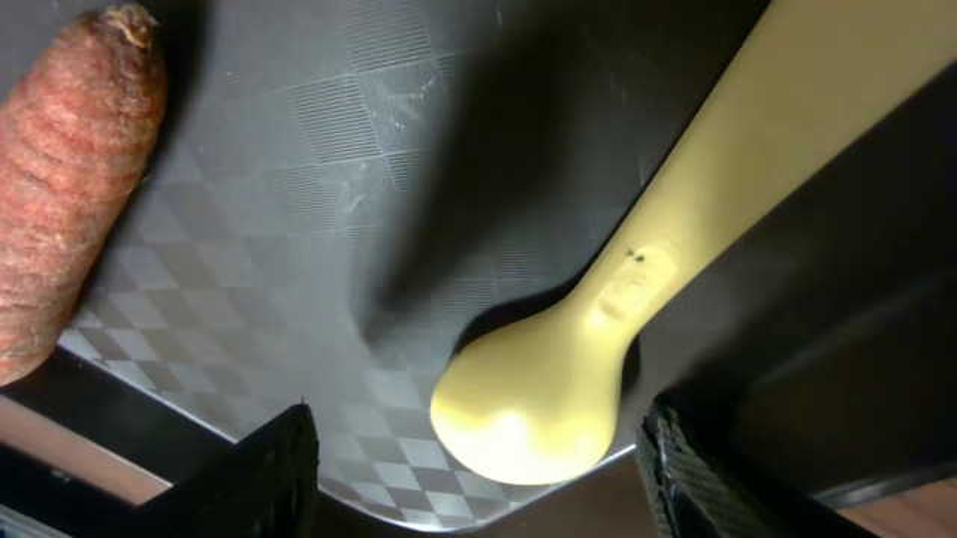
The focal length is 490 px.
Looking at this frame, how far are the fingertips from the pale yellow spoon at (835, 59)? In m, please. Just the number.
0.082

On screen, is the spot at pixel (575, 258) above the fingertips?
yes

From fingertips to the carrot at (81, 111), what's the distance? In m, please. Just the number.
0.088

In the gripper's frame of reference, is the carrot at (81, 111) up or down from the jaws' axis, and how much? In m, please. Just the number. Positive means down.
-0.062

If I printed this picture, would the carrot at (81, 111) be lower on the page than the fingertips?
no

